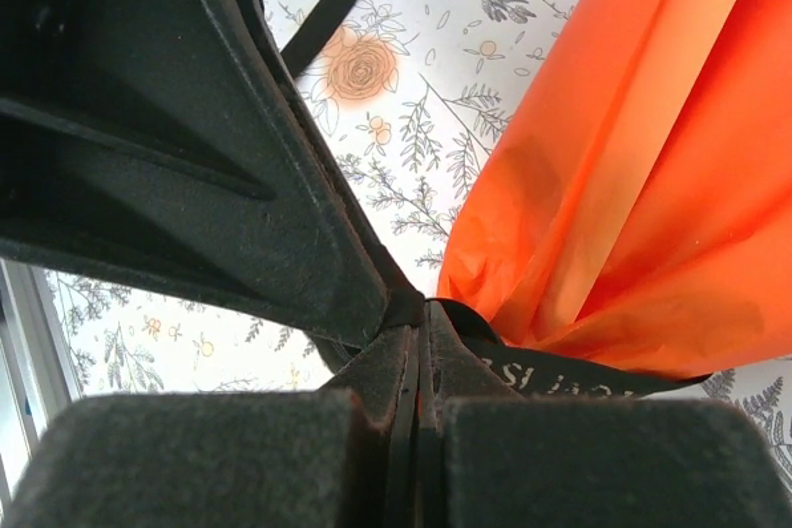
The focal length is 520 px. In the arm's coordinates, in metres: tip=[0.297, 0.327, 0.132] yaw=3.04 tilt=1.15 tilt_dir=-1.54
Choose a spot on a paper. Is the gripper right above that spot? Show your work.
Paper: at (638, 166)
Going straight down, the gripper lands at: (421, 311)
Offset right in the picture ~ 0.070 m
Offset up in the picture ~ 0.062 m
Picture right, in the arm's axes = (cos(yaw), sin(yaw)) = (cos(3.04), sin(3.04)) = (-0.995, 0.101)
Picture up, in the arm's axes = (-sin(yaw), cos(yaw)) = (-0.101, -0.995)
Move = offset right * picture right + offset up * picture up = 0.070 * (-0.995, 0.101) + 0.062 * (-0.101, -0.995) = (-0.076, -0.055) m
Target = tip + move = (0.297, 0.327) + (-0.076, -0.055) = (0.221, 0.272) m
Distance to move = sqrt((-0.076)**2 + (-0.055)**2) = 0.094 m
Lined up (within 0.02 m)? 0.094 >= 0.02, so no
